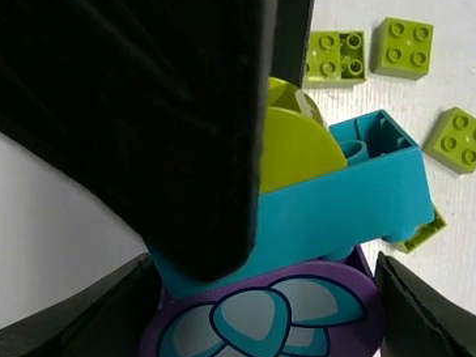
(1) Explaining to a person looking back at the camera: is the lime-green lego at pixel (400, 52) on their right or left relative to the teal-blue lego at pixel (313, 219)?
Solution: left
(2) To decrease the gap between the lime-green lego at pixel (400, 52) and the teal-blue lego at pixel (313, 219) by moving only the lime-green lego at pixel (400, 52), do I sweep it right or left in the image?
Solution: left
